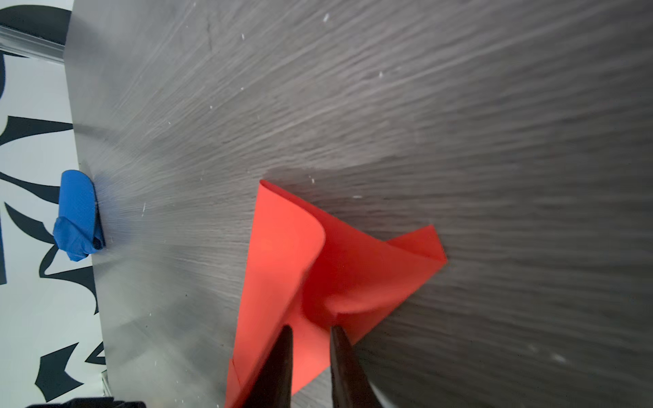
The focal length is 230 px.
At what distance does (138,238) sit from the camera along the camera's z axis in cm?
26.4

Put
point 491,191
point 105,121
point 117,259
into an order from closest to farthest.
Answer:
point 491,191 < point 105,121 < point 117,259

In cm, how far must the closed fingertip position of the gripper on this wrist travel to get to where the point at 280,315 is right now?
2.0

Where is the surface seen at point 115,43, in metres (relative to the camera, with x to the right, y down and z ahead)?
(-0.222, -0.172, 0.256)

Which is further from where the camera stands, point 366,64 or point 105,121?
point 105,121

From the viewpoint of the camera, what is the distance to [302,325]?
0.10 m

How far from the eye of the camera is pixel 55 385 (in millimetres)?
528

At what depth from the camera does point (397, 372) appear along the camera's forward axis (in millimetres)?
81

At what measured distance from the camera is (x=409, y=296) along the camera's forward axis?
7.6 cm

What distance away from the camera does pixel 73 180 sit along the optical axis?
415 millimetres

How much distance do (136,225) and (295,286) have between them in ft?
0.84

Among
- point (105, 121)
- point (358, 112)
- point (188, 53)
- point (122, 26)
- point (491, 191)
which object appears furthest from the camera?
point (105, 121)

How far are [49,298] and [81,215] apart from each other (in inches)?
11.81

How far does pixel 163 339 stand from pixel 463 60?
1.032 ft

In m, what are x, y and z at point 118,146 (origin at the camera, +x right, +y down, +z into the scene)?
(-0.240, -0.069, 0.283)

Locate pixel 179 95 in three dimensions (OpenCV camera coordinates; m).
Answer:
(-0.098, -0.076, 0.167)

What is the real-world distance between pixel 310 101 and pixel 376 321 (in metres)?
0.08

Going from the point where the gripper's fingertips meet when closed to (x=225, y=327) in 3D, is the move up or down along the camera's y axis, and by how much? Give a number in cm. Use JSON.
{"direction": "down", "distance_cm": 2.6}

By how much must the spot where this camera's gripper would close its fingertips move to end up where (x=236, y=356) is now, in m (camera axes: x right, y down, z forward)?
(-0.047, 0.038, 0.049)

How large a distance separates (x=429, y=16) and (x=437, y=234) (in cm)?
5.9

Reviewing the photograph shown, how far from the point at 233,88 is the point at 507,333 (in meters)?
0.15

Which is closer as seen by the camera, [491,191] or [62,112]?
[491,191]

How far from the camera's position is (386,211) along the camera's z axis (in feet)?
0.26

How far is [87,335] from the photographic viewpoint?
22.37 inches

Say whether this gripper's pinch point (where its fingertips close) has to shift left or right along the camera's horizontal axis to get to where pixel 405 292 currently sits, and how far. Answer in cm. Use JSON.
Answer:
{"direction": "right", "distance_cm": 3.1}

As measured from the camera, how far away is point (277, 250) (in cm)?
11.0

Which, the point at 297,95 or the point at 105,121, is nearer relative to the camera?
the point at 297,95
